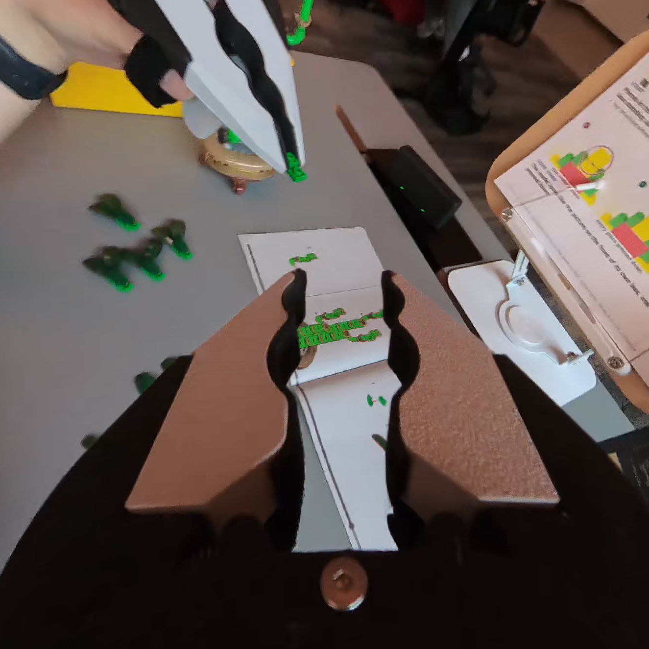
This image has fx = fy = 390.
### Seen from the camera, which is farther off, the spot at (x=272, y=3) or the spot at (x=332, y=274)?
1: the spot at (x=332, y=274)
2: the spot at (x=272, y=3)
1

### Distance of the spot at (x=314, y=485) from the lens?
1: 35.7 centimeters
2: 63.0 centimeters
1

### how far is the spot at (x=302, y=491) from the spot at (x=314, y=485) in real life
1.5 centimeters

### whats closer to the camera the spot at (x=324, y=88) or the spot at (x=448, y=27)
1: the spot at (x=324, y=88)
2: the spot at (x=448, y=27)
1

